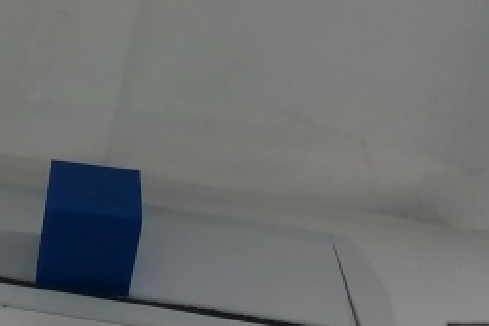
Cutting the print down the middle and keeping only the right piece, would you still have most of the blue cube at pixel [90, 225]? -> no
If this photo were mirrored left to right, would the blue cube at pixel [90, 225] end up on the right half? -> yes
